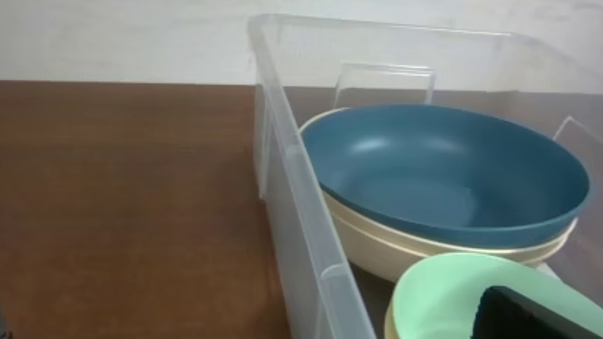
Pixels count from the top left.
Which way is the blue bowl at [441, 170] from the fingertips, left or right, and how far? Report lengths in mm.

172 right

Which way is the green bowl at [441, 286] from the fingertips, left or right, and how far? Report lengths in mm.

108 right

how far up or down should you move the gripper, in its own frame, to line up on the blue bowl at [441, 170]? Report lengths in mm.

141 down

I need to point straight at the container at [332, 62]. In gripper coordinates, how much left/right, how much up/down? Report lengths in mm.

81 right; 66 down

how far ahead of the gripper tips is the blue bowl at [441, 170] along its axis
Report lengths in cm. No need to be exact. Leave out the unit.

31

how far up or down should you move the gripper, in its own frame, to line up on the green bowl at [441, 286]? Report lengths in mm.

119 down

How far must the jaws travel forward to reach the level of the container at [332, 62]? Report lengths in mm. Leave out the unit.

381

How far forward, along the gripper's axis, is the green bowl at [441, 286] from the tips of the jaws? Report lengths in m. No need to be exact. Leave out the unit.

0.14

